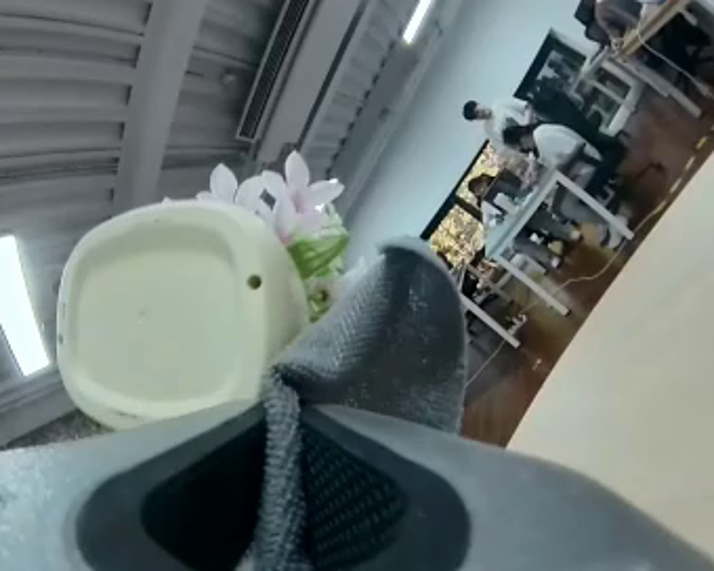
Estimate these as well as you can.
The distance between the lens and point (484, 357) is 325 centimetres.
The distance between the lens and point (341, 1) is 186 centimetres.
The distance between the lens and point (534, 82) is 349 centimetres.
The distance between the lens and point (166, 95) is 138 centimetres.
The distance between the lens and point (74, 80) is 104 centimetres.
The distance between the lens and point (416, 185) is 444 centimetres.
